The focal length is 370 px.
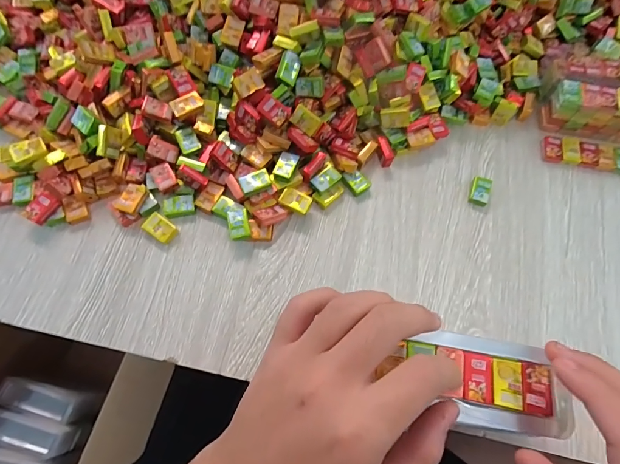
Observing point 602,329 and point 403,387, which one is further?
point 602,329

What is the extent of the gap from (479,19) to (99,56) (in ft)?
1.21

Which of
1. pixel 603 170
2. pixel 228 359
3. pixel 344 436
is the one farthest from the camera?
pixel 603 170

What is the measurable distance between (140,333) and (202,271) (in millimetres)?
65

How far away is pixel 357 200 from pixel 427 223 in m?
0.07

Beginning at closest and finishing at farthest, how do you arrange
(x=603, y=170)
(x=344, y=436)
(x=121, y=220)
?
(x=344, y=436), (x=121, y=220), (x=603, y=170)

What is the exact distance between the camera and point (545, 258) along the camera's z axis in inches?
12.62

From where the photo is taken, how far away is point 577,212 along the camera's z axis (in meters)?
0.34

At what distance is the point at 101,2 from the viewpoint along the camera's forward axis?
14.01 inches

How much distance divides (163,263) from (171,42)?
199mm

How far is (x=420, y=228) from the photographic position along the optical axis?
0.33 meters

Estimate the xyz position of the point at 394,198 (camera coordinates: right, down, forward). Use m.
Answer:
(0.078, -0.031, 0.340)

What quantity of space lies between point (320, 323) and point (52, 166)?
0.28 meters

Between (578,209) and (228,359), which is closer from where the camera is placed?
(228,359)

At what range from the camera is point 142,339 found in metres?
0.29

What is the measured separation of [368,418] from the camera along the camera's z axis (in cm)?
15.9

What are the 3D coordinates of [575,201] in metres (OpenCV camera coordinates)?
(0.251, -0.029, 0.342)

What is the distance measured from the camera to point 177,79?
327 mm

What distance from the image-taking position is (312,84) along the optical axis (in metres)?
0.32

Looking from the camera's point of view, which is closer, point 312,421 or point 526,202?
point 312,421

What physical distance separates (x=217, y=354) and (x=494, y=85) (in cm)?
35.3

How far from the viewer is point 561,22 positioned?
1.270 ft

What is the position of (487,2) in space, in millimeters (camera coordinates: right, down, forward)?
(176, -228, 358)
